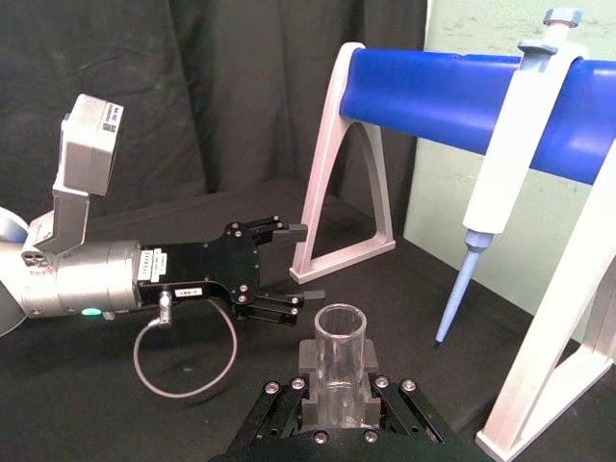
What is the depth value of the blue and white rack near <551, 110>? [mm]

241 millimetres

